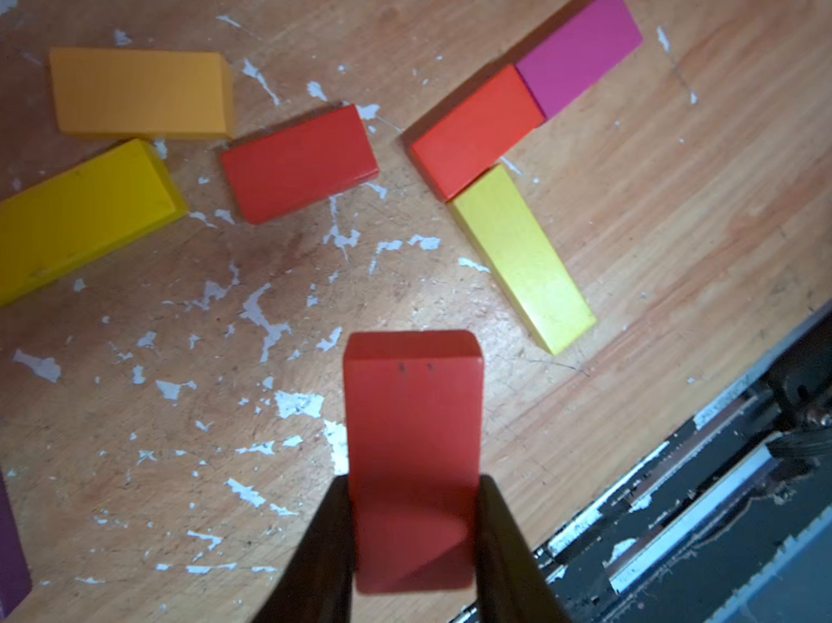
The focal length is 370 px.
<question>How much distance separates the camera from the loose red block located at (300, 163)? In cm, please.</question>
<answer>15.4 cm</answer>
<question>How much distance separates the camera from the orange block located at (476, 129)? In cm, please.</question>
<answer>16.5 cm</answer>
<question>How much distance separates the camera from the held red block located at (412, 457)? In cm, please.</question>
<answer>8.1 cm</answer>
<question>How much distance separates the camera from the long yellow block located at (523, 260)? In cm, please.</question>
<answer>17.4 cm</answer>
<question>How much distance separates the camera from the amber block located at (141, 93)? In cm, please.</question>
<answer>14.2 cm</answer>
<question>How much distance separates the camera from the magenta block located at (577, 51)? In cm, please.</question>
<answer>16.8 cm</answer>
